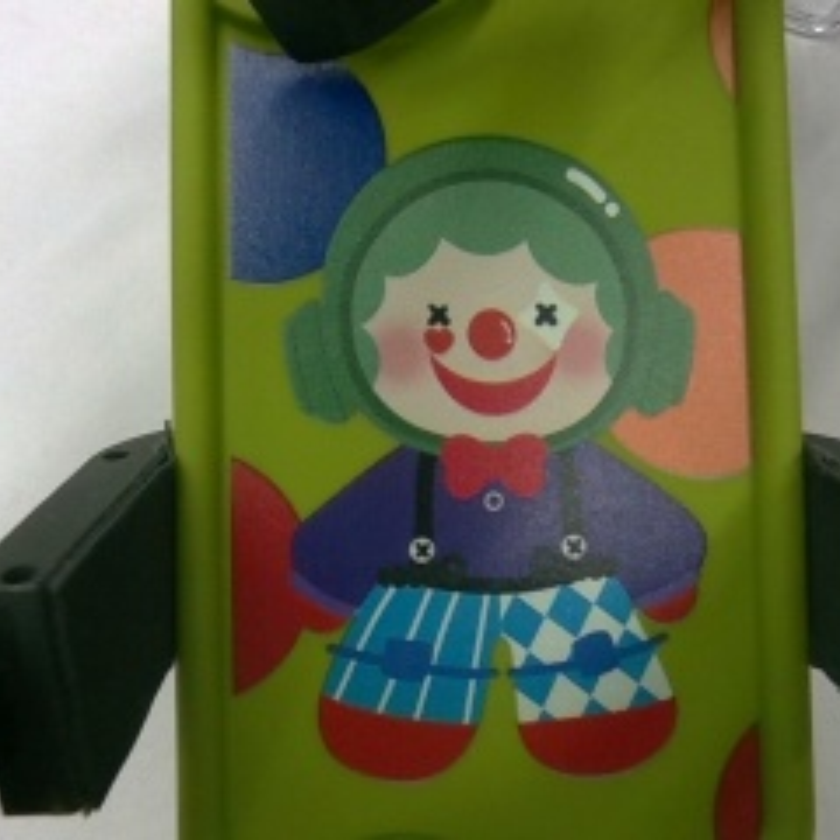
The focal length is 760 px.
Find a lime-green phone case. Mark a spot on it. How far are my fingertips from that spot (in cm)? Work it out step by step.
Where the fingertips would meet: pixel (489, 463), depth ≈ 11.2 cm
Lime-green phone case: pixel (488, 411), depth ≈ 8.2 cm
Forward = object depth - fingertip depth = 8.2 - 11.2 = -3.0 cm
Right of the fingertips ≈ -0.3 cm
Down from the fingertips ≈ -0.7 cm
Straight-line distance = √(forward² + right² + down²) = √((-3.0)² + (-0.3)² + (-0.7)²) = 3.1 cm
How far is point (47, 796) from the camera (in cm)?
6.2
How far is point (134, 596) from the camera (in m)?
0.073
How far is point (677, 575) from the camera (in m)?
0.082
